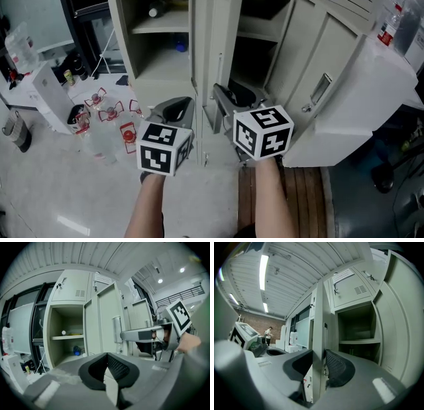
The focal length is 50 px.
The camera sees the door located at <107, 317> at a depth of 20.2 centimetres.
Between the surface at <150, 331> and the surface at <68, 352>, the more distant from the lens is the surface at <68, 352>.
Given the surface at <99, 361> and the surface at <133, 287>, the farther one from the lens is the surface at <133, 287>.
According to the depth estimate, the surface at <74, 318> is 62.3 centimetres from the camera.
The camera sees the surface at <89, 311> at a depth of 29.0 centimetres.
